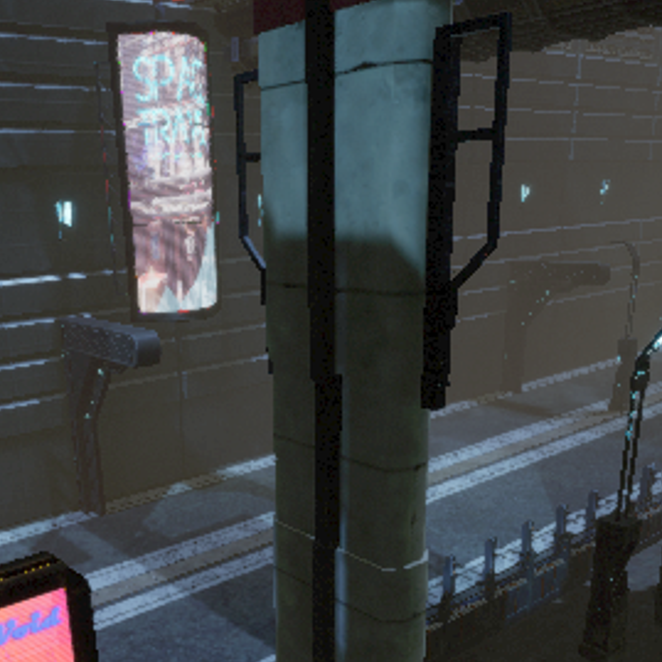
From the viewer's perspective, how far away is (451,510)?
19.5 metres

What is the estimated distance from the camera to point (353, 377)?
27.4 feet

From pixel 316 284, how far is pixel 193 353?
13477 millimetres

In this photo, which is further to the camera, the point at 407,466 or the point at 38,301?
the point at 38,301

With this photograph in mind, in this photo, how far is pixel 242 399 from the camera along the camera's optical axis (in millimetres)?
22968

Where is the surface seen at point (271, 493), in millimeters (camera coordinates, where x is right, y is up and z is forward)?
(-1618, -4385, 20593)

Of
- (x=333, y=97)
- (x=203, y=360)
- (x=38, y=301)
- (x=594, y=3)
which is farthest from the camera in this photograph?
(x=203, y=360)

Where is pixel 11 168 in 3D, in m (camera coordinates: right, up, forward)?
(-7.11, 3.49, 17.56)

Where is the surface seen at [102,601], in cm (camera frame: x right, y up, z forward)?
(-454, -535, 1456)

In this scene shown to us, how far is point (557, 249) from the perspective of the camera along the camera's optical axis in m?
33.1

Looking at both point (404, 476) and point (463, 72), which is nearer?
point (404, 476)

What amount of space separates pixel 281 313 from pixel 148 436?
12.9 meters

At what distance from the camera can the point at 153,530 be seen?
18.1m

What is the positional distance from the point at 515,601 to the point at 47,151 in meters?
13.8

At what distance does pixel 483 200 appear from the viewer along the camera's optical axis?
29.6 metres

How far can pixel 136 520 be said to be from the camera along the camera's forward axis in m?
18.7

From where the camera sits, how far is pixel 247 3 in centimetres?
1986

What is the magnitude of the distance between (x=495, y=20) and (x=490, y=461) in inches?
688

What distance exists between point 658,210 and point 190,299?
25.3 m

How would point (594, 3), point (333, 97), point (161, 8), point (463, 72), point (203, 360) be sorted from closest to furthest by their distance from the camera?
point (333, 97) → point (594, 3) → point (161, 8) → point (203, 360) → point (463, 72)

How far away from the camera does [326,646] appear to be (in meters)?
9.09

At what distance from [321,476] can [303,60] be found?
4273 mm
